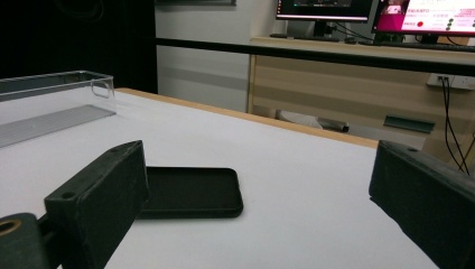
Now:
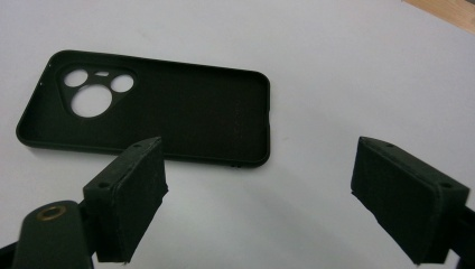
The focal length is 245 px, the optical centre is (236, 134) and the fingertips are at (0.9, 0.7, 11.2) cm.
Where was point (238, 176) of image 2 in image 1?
[221, 224]
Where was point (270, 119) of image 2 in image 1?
[240, 190]
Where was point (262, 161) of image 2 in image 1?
[239, 210]
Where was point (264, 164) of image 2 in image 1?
[242, 214]
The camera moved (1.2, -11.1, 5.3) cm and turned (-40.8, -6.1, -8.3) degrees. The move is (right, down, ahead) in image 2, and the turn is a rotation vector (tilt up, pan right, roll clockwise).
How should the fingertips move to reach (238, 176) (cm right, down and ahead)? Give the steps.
In image 1: (221, 224)
Lens distortion: small
With the camera's turn undone = (221, 224) rotated by (40.8, 6.1, 8.3) degrees = (249, 41)
Shift in y = 41 - 176 = -135 px
Pixels from centre = 41 - 134 = -93 px
Depth = (focal length · move down - pixels from centre · move ahead) / shift = (245 · (-11.1) - (-93) · 5.3) / (-135) = (-2719.5 - (-492.9)) / (-135) = -2226.6 / (-135) = 16.5 cm
Right of the camera = (x - centre x) · depth / focal length = (238 - 236) · 16.5 / 245 = 0.1 cm
Down from the camera = (y - centre y) · depth / focal length = (176 - 134) · 16.5 / 245 = 2.8 cm
From the fingertips = (right, down, depth) - fingertips = (0.1, 2.8, 16.5) - (0.9, 0.7, 11.2) = (-0.8, 2.1, 5.3) cm
Between the fingers? no
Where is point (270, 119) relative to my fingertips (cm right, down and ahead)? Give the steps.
In image 1: (240, 190)
Lens distortion: small
With the camera's turn undone = (240, 190) rotated by (40.8, 6.1, 8.3) degrees = (274, 7)
Shift in y = 7 - 119 = -112 px
Pixels from centre = 7 - 134 = -127 px
Depth = (focal length · move down - pixels from centre · move ahead) / shift = (245 · (-11.1) - (-127) · 5.3) / (-112) = (-2719.5 - (-673.1)) / (-112) = -2046.4 / (-112) = 18.3 cm
Right of the camera = (x - centre x) · depth / focal length = (270 - 236) · 18.3 / 245 = 2.5 cm
Down from the camera = (y - centre y) · depth / focal length = (119 - 134) · 18.3 / 245 = -1.1 cm
From the fingertips = (right, down, depth) - fingertips = (2.5, -1.1, 18.3) - (0.9, 0.7, 11.2) = (1.6, -1.8, 7.1) cm
Between the fingers? no
